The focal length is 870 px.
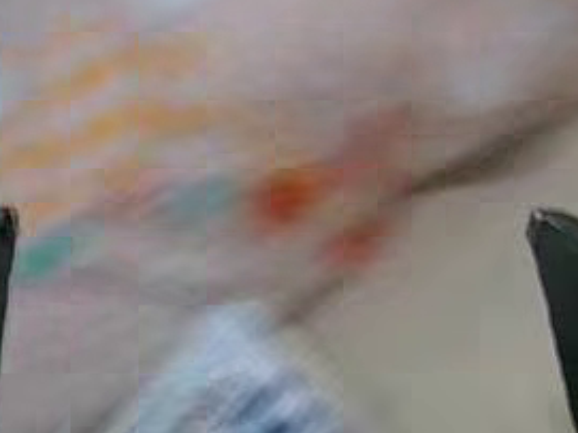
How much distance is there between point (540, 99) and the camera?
35.2 centimetres

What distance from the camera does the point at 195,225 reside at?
12.66 inches

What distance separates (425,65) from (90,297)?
151 millimetres

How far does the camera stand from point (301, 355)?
1.032 ft

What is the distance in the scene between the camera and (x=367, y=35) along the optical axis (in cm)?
30.6

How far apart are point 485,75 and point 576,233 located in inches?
9.29

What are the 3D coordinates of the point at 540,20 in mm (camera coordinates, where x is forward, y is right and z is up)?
(327, 94, 74)

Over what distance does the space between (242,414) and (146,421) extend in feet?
0.129

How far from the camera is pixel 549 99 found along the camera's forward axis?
353mm

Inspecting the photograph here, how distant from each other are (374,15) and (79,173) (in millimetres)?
120

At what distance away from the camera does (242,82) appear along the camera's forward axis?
0.305 metres

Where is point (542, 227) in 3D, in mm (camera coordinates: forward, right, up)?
(114, 32, -1)

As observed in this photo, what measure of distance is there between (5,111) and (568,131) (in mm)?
217

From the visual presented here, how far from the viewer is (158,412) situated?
0.323 meters

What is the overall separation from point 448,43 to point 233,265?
115 mm

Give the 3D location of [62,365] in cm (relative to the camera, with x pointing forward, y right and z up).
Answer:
(33.3, -8.7, -5.7)

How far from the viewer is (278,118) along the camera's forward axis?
0.314 m

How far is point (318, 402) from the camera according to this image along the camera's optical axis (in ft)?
0.976
